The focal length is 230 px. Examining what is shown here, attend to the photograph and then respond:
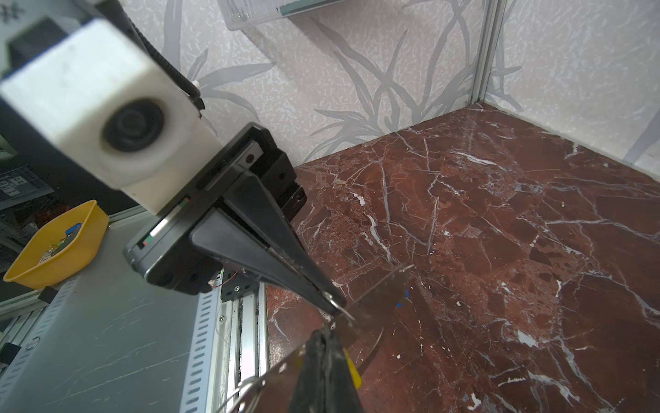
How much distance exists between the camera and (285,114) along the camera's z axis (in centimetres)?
66.7

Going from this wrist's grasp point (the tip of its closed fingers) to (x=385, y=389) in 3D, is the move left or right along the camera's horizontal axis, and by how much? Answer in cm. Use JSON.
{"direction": "right", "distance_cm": 8.1}

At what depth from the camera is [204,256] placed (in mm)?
139

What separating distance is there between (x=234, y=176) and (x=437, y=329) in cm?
33.4

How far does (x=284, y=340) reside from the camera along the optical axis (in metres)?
0.360

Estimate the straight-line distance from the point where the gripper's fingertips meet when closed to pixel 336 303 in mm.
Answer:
22

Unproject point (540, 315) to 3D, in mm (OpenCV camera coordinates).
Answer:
(288, 132, 305)

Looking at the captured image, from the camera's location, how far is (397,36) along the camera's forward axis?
0.610 meters

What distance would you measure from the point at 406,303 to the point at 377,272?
6.4cm

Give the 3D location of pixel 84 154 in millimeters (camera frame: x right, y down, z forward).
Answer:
(-62, -13, 61)

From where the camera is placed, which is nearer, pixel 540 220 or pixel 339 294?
pixel 339 294

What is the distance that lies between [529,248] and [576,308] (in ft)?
0.297

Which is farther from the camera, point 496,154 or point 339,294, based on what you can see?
point 496,154

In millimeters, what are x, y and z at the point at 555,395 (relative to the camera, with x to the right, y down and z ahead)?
(256, 190, 253)

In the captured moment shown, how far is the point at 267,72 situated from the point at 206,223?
59.0cm

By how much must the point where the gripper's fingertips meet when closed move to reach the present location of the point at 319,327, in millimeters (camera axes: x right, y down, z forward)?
(-2, 123, 266)

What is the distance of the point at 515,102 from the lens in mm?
641

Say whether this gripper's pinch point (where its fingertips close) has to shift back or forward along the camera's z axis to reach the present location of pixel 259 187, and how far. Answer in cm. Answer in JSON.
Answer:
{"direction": "forward", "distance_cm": 2.9}

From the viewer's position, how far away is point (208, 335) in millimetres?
390

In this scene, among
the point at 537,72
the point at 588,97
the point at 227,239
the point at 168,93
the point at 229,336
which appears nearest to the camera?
the point at 168,93

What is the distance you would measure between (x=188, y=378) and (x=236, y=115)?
1.846 ft

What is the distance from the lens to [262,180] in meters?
0.155

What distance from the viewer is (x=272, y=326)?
1.243 ft

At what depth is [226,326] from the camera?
0.394m

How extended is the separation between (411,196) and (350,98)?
13.57 inches

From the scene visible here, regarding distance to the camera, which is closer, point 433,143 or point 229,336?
point 229,336

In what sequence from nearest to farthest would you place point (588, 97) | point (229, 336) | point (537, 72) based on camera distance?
point (229, 336)
point (588, 97)
point (537, 72)
